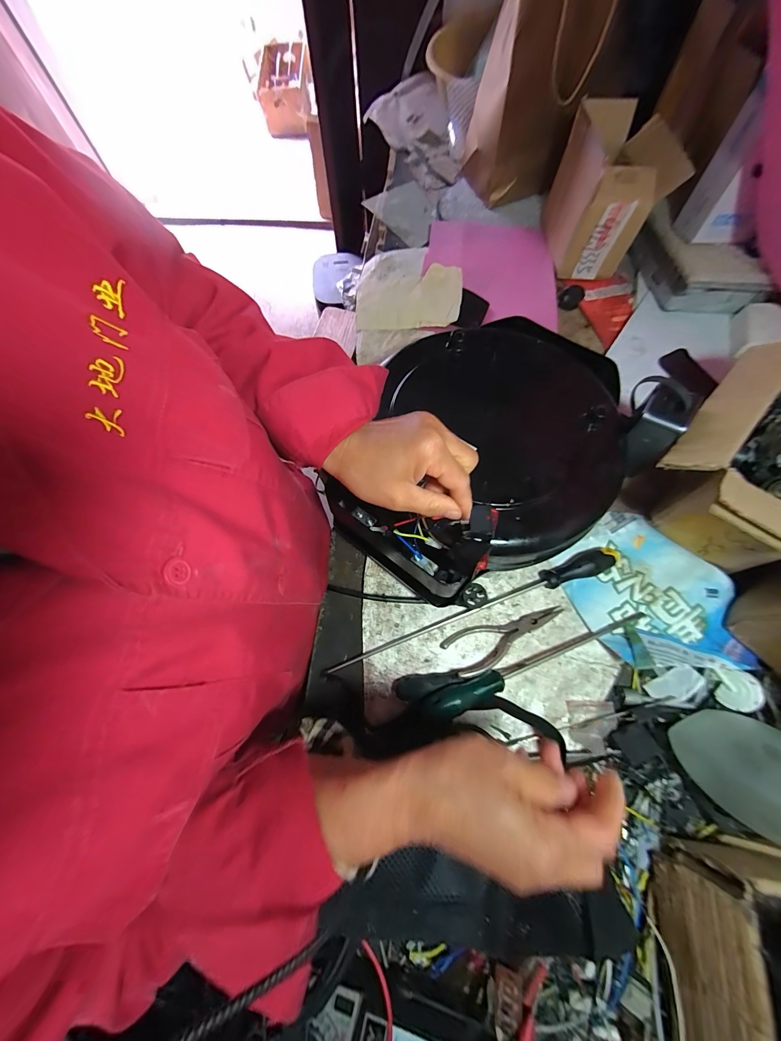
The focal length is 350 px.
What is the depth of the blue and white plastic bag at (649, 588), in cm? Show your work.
Edge pixels: (574, 545), (758, 667)
Real size across the view ≈ 26.4 cm
Size in pixels = √((758 − 574)² + (667 − 545)²) = 221 px
Depth = focal length × real size / size in pixels = 350 × 26.4 / 221 = 41.8 cm
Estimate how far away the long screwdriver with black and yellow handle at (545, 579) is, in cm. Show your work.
Edge pixels: (325, 669), (616, 560)
Real size across the view ≈ 38.4 cm
Size in pixels = √((616 − 325)² + (669 − 560)²) = 311 px
Depth = focal length × real size / size in pixels = 350 × 38.4 / 311 = 43.2 cm
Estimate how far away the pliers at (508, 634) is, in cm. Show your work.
Edge pixels: (392, 683), (562, 611)
Real size across the view ≈ 22.1 cm
Size in pixels = √((562 − 392)² + (683 − 611)²) = 185 px
Depth = focal length × real size / size in pixels = 350 × 22.1 / 185 = 41.8 cm
